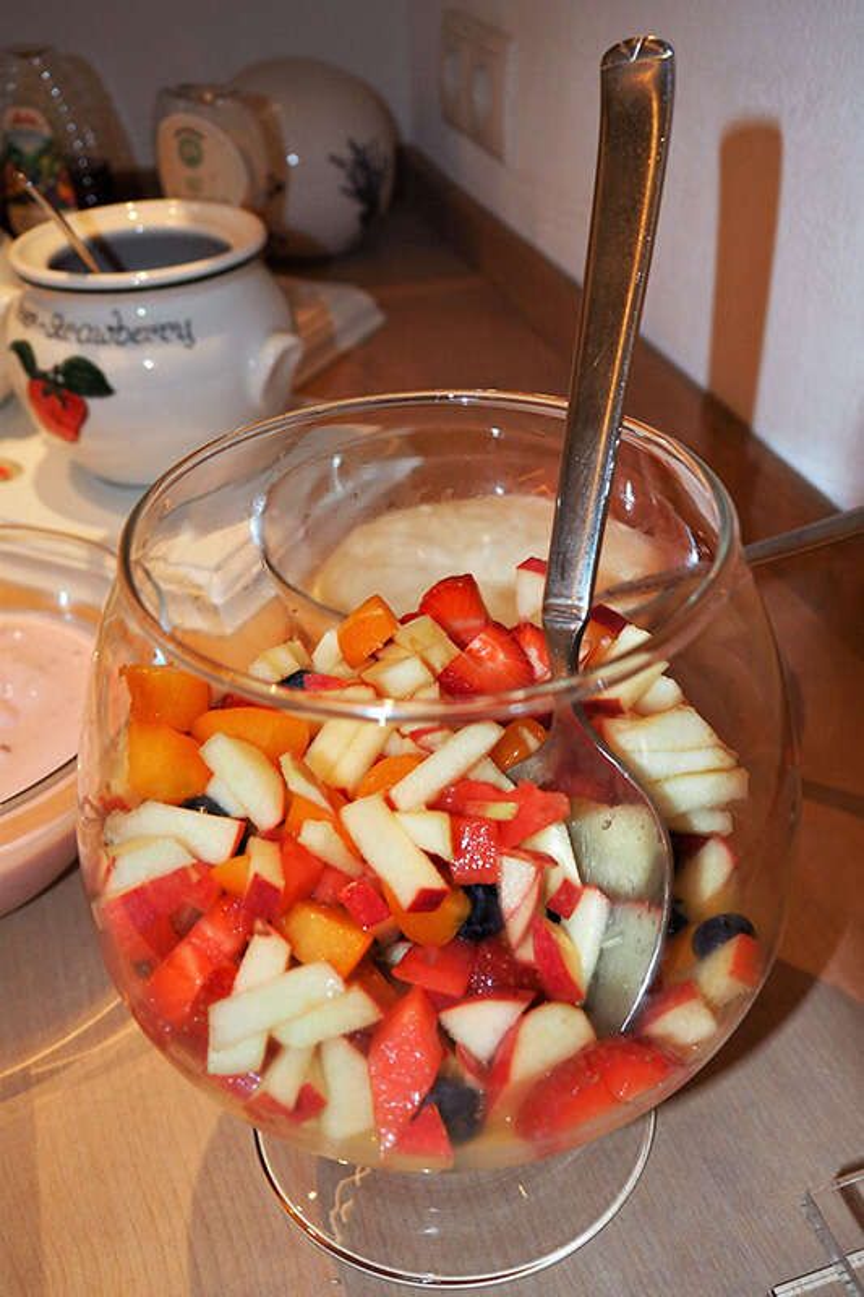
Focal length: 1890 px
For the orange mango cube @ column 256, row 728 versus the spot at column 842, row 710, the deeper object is the spot at column 842, row 710.
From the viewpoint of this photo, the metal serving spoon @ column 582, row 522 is 47.0 centimetres away.
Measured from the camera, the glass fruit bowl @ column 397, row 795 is 44.4 centimetres away.
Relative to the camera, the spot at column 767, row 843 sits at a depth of 46.5 centimetres.
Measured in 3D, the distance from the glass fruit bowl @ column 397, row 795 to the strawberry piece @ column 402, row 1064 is 6.2 centimetres.
